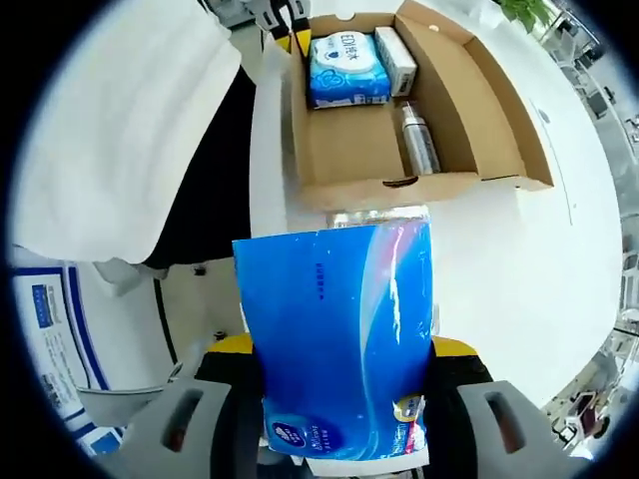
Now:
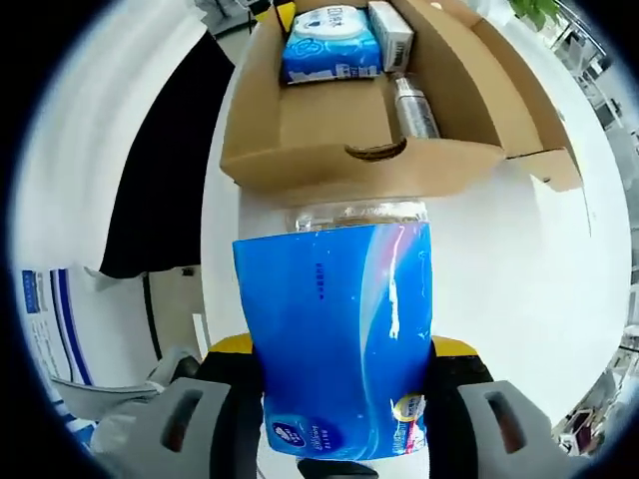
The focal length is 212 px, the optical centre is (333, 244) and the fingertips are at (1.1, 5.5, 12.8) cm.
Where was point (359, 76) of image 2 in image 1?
[372, 103]
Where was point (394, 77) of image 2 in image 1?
[401, 104]
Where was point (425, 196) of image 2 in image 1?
[425, 201]
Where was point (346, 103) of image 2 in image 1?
[363, 128]
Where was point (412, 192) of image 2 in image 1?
[418, 199]
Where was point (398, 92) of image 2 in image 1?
[405, 120]
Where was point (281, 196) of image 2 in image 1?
[314, 200]
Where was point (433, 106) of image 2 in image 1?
[432, 132]
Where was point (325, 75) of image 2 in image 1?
[345, 102]
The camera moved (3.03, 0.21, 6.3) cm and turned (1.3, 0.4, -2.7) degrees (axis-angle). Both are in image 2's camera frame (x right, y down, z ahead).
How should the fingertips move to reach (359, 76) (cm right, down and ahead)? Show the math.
Same point in image 1: (372, 103)
Lens distortion: too large to triangulate
Depth by eye ~ 17.3 cm
Right of the camera ~ 2.8 cm
Down from the camera ~ -18.1 cm
Offset = (right, down, depth) - fingertips = (2.8, -18.1, 17.3) - (1.1, 5.5, 12.8) = (1.7, -23.6, 4.5) cm
Is that point where the fingertips would close? no
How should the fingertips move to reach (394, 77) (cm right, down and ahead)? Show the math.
Same point in image 1: (401, 104)
Lens distortion: too large to triangulate
Depth by eye ~ 16.1 cm
Right of the camera ~ 6.3 cm
Down from the camera ~ -17.3 cm
Offset = (right, down, depth) - fingertips = (6.3, -17.3, 16.1) - (1.1, 5.5, 12.8) = (5.2, -22.8, 3.3) cm
Is that point where the fingertips would close? no
